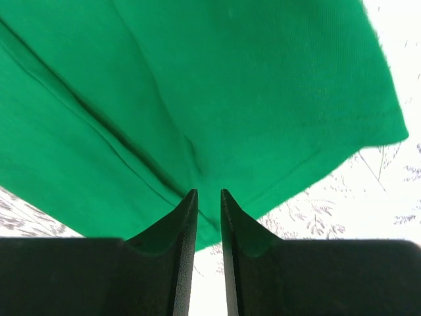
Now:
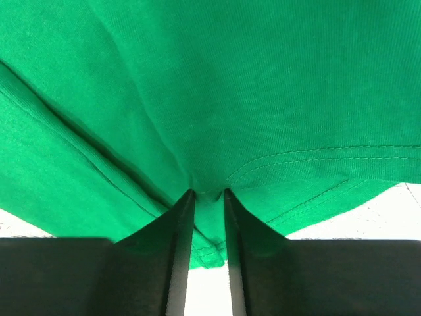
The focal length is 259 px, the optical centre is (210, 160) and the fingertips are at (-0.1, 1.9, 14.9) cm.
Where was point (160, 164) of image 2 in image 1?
[167, 149]
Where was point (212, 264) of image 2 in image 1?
[210, 241]
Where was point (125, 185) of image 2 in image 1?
[138, 167]
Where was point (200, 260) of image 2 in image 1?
[200, 239]
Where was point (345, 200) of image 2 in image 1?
[316, 171]
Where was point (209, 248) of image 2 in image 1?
[208, 226]
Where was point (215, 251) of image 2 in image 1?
[212, 229]
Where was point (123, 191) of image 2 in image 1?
[136, 172]
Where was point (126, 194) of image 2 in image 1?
[138, 175]
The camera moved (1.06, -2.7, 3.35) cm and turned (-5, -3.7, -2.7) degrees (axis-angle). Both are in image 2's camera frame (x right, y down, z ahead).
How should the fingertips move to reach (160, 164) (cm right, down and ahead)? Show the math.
Same point in image 1: (167, 149)
Lens distortion: small
With the camera's turn undone = (167, 149) rotated by (5, 3.7, 2.7) degrees = (185, 125)
Shift in y = 125 - 164 = -39 px
Pixels from centre = 125 - 160 = -35 px
Depth = (focal length * move down - pixels from centre * move ahead) / shift = (259 * (-2.7) - (-35) * 3.35) / (-39) = (-699.3 - (-117.25)) / (-39) = -582.05 / (-39) = 14.9 cm
Right of the camera = (x - centre x) * depth / focal length = (160 - 210) * 14.9 / 259 = -2.9 cm
Down from the camera = (y - centre y) * depth / focal length = (164 - 160) * 14.9 / 259 = 0.2 cm
From the fingertips = (right, down, depth) - fingertips = (-2.9, 0.2, 14.9) - (-0.1, 1.9, 14.9) = (-2.8, -1.7, 0.0) cm
If I closed now, would that point be between the fingertips? maybe
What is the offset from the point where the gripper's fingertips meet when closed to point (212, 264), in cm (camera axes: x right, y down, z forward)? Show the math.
Same point in image 1: (210, 241)
Lens distortion: small
With the camera's turn undone = (210, 241) rotated by (5, 3.7, 2.7) degrees = (223, 217)
Shift in y = 217 - 264 = -47 px
Pixels from centre = 217 - 160 = 57 px
Depth = (focal length * move down - pixels from centre * move ahead) / shift = (259 * (-2.7) - 57 * 3.35) / (-47) = (-699.3 - 190.95) / (-47) = -890.25 / (-47) = 18.9 cm
Right of the camera = (x - centre x) * depth / focal length = (212 - 210) * 18.9 / 259 = 0.1 cm
Down from the camera = (y - centre y) * depth / focal length = (264 - 160) * 18.9 / 259 = 7.6 cm
From the fingertips = (right, down, depth) - fingertips = (0.1, 7.6, 18.9) - (-0.1, 1.9, 14.9) = (0.2, 5.7, 4.0) cm
If I closed now, would that point be between the fingertips? no
